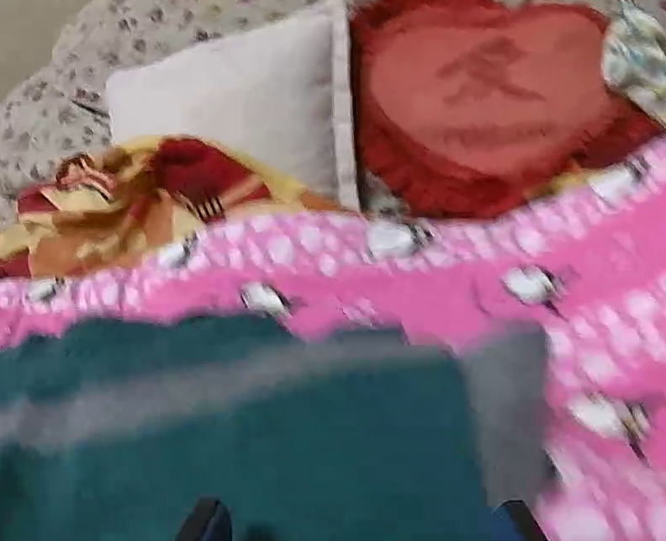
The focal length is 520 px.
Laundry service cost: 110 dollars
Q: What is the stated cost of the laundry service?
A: 110 dollars
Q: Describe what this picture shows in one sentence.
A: A dark teal and grey cloth lies on a pink patterned blanket, with a pale cushion, a red heart-shaped cushion and an orange and red patterned cloth behind it.
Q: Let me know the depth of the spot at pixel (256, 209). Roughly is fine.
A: 0.43 m
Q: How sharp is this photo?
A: It is rather blurry, with soft edges throughout.
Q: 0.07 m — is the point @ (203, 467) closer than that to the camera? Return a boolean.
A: False
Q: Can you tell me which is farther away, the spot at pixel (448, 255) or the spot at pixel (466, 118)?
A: The spot at pixel (466, 118)
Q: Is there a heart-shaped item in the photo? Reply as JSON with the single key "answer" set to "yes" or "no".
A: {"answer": "yes"}
